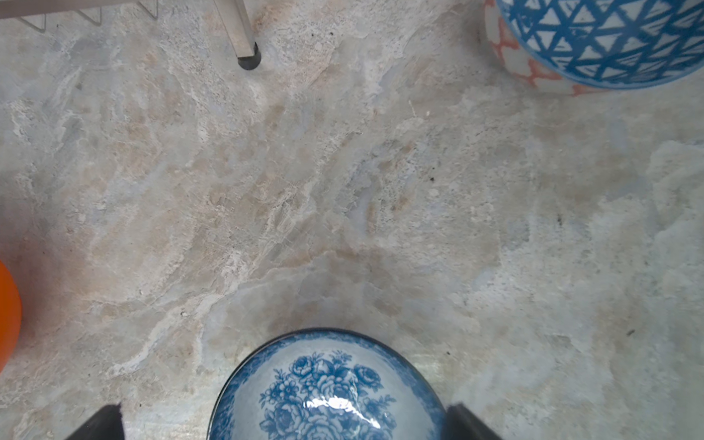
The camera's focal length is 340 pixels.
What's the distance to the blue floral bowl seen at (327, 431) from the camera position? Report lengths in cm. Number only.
20.0

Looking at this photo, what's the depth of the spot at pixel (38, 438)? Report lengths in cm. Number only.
18.8

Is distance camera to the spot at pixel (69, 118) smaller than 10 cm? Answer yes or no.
No

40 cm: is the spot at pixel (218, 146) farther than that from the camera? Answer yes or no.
No

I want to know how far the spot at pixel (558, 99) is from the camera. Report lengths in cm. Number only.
24.3

